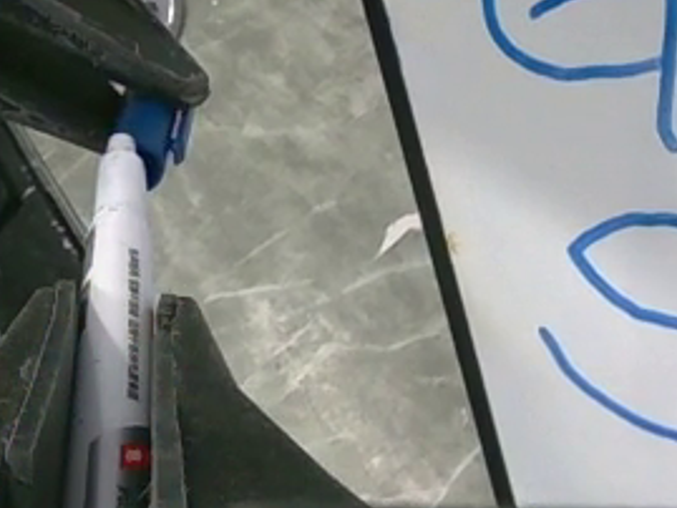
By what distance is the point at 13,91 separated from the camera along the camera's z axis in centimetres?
19.3

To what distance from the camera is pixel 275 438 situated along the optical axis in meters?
0.095

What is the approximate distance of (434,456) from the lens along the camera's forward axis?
0.415 metres

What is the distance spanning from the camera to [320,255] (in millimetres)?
452

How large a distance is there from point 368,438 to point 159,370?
12.78 inches

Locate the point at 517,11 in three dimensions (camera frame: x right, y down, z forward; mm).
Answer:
(45, -62, 286)

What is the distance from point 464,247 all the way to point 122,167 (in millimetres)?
160

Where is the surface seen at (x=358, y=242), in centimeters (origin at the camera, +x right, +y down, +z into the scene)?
(0.6, -0.5, 44.6)

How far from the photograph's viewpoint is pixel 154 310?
134mm

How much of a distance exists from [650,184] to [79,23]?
162 millimetres

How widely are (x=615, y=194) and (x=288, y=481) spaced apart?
0.739 ft

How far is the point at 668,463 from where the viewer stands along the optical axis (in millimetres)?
318

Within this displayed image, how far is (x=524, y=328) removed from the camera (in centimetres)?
31.9

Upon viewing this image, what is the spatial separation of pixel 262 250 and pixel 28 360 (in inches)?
13.94

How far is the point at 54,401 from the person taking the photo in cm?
10.4

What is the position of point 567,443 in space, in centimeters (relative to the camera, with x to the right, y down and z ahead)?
(6.3, 5.3, 32.7)

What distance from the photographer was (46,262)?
509mm
